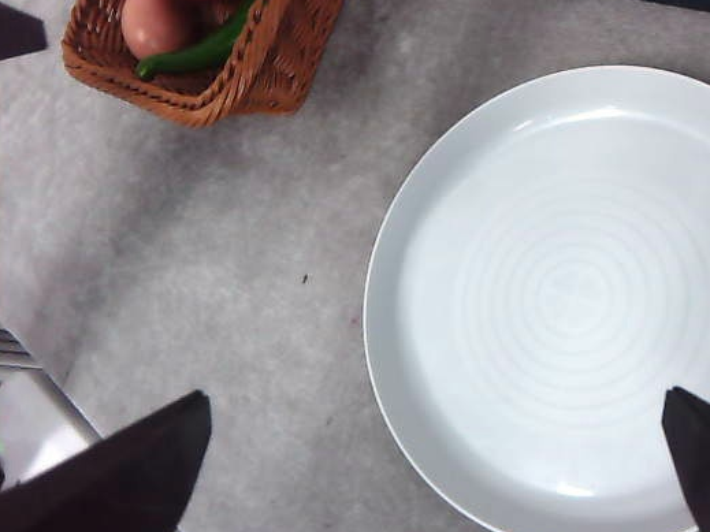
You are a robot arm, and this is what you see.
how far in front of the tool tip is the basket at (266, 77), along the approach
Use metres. 0.234 metres.
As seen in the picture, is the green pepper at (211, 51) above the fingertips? Yes.
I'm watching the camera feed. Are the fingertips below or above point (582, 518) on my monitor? Above.
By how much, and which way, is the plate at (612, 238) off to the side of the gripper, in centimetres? Right 6.9 centimetres.
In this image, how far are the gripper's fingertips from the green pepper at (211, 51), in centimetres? 30.0 centimetres.
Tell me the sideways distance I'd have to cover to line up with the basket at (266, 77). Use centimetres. Left 9.0 centimetres.
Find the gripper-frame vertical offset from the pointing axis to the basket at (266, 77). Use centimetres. Up 4.5 centimetres.
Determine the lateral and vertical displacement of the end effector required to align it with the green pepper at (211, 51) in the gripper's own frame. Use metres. Left 0.128 metres, up 0.056 metres.
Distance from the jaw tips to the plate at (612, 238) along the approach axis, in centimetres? 12.9 centimetres.
